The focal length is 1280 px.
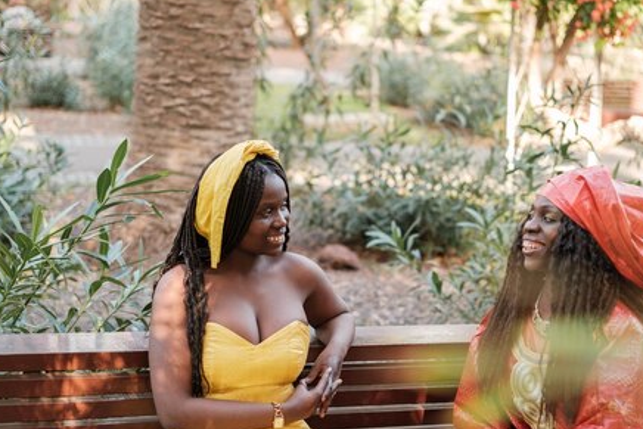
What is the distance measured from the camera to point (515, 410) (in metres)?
3.19

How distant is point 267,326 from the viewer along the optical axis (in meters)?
3.34

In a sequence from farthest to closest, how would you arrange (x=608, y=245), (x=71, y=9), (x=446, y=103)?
(x=71, y=9) > (x=446, y=103) > (x=608, y=245)

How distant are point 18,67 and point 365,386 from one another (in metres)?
8.89

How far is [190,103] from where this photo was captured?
24.4 ft

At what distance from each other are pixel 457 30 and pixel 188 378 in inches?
814

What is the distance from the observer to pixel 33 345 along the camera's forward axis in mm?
3290

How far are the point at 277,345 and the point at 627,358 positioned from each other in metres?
0.92

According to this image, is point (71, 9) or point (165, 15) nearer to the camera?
point (165, 15)

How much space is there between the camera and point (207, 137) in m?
7.45

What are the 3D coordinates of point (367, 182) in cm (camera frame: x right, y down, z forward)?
(30, -21, 834)

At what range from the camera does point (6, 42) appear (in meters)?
8.58

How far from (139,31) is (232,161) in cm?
459

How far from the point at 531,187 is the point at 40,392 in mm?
2894

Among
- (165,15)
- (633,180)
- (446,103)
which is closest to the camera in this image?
(633,180)

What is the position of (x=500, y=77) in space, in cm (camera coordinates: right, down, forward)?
(205, -157, 1461)

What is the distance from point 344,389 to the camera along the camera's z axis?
12.0 ft

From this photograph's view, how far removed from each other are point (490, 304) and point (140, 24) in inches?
117

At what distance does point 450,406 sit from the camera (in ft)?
12.4

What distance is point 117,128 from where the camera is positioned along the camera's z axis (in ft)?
48.8

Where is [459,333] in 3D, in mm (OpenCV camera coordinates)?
(409, 354, 3782)

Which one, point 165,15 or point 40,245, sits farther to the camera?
point 165,15

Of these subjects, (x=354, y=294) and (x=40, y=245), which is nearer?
(x=40, y=245)
